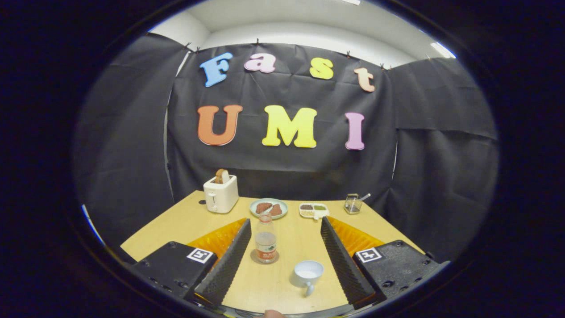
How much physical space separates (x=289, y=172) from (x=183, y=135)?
773 mm

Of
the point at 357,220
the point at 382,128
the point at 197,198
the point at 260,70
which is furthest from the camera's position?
the point at 382,128

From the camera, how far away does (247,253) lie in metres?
0.372

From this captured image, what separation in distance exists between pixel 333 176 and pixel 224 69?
117.5 cm

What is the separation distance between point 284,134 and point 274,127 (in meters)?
0.080

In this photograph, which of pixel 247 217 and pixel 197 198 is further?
pixel 197 198

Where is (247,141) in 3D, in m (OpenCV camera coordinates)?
(-0.217, -0.121, 0.871)

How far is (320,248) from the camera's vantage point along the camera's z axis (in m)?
0.410

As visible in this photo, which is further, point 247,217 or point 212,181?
point 212,181

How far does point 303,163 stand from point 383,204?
0.862m

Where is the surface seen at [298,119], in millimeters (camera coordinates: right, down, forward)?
(100, -289, 896)

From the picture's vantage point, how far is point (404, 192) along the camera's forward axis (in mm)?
827

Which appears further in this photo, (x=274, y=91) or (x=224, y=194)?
(x=274, y=91)

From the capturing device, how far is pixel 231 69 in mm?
818

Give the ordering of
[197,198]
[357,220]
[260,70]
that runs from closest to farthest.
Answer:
[357,220]
[197,198]
[260,70]

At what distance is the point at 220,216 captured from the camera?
0.581 meters

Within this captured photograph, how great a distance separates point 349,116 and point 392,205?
0.903 m

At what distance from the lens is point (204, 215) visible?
0.564 m

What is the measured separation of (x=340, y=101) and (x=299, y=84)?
0.319 meters

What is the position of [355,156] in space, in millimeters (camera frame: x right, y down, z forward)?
(517, -21, 942)

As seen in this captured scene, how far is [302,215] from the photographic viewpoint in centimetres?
64.3

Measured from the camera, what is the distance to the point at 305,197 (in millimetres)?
928

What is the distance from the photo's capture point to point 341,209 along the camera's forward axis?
0.722m
